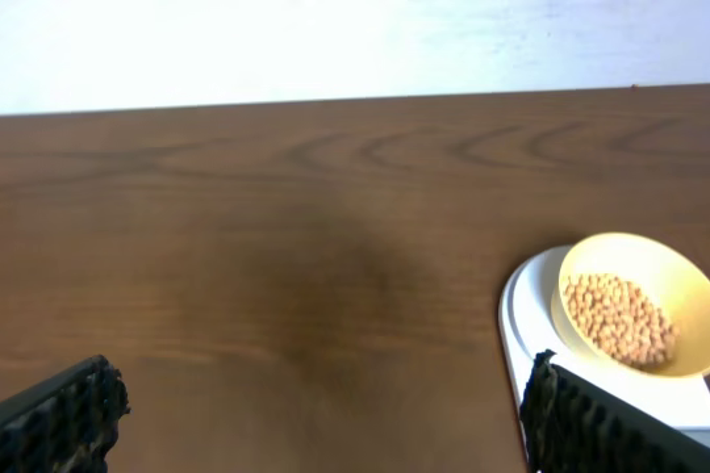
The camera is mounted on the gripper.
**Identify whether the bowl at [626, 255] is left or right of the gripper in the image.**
right

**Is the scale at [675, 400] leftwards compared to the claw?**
nope

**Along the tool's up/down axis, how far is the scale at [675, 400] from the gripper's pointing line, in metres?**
down 0.191 m

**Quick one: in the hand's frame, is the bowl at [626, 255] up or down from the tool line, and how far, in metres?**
down 0.098 m

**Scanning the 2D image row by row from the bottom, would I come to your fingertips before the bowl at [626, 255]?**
yep

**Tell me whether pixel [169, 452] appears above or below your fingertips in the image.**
below

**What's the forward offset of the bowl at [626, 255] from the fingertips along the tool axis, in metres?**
0.241 m

